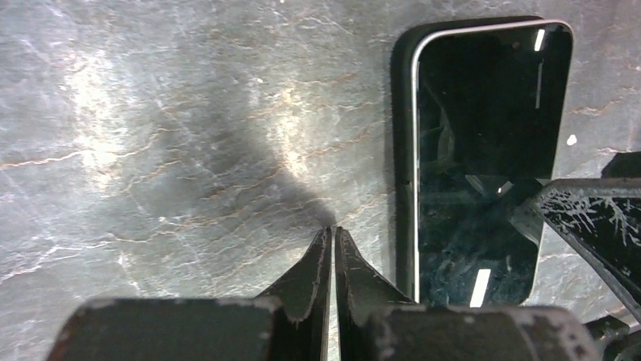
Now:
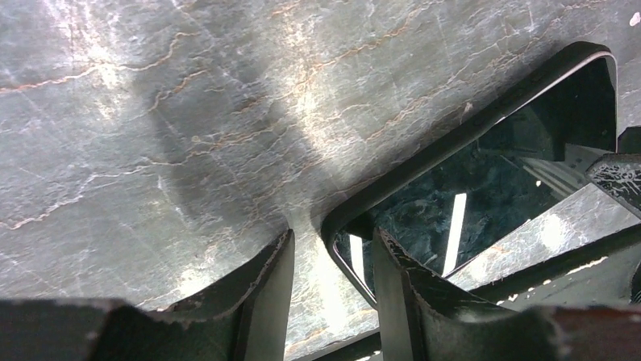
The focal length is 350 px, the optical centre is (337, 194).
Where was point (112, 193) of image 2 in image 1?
[71, 265]
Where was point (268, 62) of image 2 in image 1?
[240, 157]
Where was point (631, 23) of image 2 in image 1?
[569, 143]
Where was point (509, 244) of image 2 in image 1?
hidden
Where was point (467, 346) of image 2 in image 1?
on the gripper
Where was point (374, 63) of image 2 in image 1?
[337, 163]
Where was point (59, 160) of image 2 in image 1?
[24, 231]
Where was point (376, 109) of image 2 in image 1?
[337, 202]
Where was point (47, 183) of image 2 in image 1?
[7, 253]
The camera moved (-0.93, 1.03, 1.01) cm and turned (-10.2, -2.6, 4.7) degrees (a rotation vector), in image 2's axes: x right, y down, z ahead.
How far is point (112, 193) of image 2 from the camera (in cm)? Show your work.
In image 1: (71, 265)
Lens distortion: small
With the camera's turn undone = (71, 265) rotated by (10.2, 2.6, -4.7) degrees = (105, 220)
Disparity in y = 220 - 193 = 27 px
Pixels from centre = 220 - 194 = 26 px
Depth = (focal length * move down - pixels from centre * move ahead) / disparity = (350 * 1.03 - 26 * 1.01) / 27 = (360.5 - 26.26) / 27 = 334.24 / 27 = 12.4 cm
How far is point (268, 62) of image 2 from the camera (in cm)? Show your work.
In image 1: (240, 157)
Lens distortion: small
With the camera's turn undone = (240, 157) rotated by (10.2, 2.6, -4.7) degrees = (249, 101)
Disparity in y = 101 - 62 = 39 px
Pixels from centre = 101 - 194 = -93 px
Depth = (focal length * move down - pixels from centre * move ahead) / disparity = (350 * 1.03 - (-93) * 1.01) / 39 = (360.5 - (-93.93)) / 39 = 454.43 / 39 = 11.7 cm
